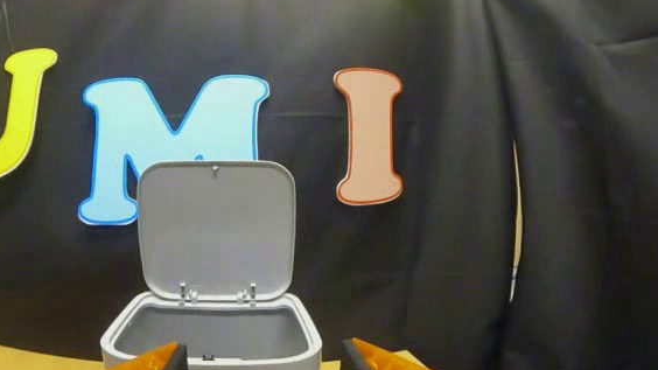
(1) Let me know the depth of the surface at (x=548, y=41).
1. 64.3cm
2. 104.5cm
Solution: 1
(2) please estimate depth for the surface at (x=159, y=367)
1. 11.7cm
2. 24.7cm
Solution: 1
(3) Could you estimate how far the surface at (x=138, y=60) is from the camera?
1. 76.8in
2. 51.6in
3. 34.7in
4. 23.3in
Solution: 4
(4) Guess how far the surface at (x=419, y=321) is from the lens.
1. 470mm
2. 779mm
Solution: 2
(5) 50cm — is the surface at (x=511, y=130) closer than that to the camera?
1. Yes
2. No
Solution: 2
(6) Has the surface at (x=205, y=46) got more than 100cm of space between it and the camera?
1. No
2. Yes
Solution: 1
